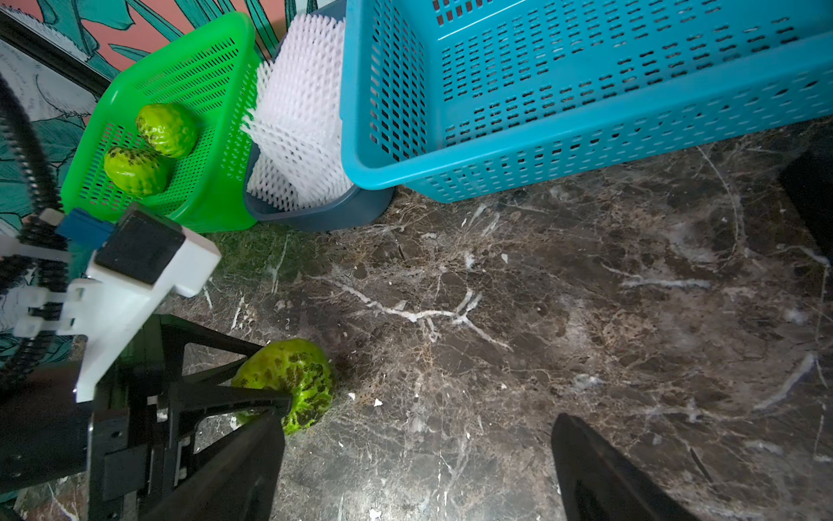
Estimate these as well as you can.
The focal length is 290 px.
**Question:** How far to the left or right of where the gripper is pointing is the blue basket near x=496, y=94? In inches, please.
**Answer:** 3 to the right

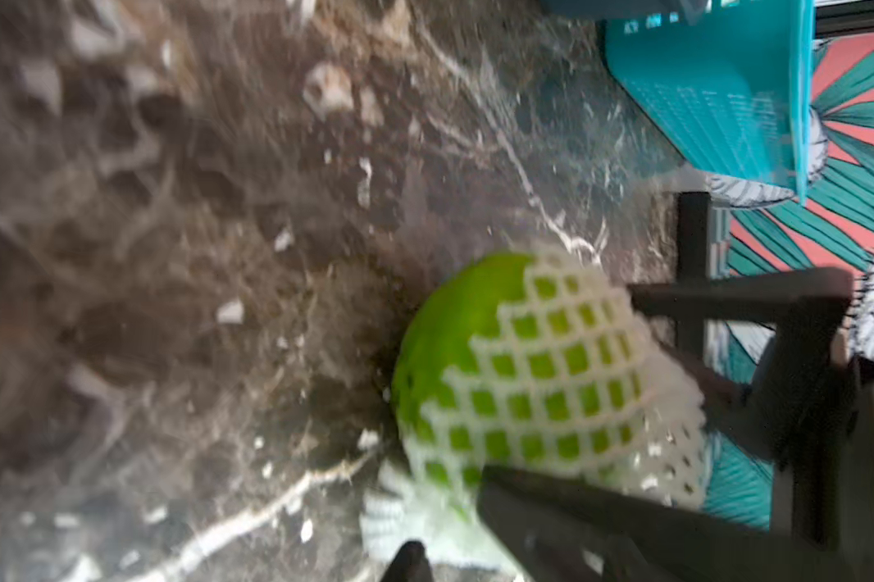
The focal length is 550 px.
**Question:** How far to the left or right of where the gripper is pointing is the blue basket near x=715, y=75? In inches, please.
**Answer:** 4 to the right

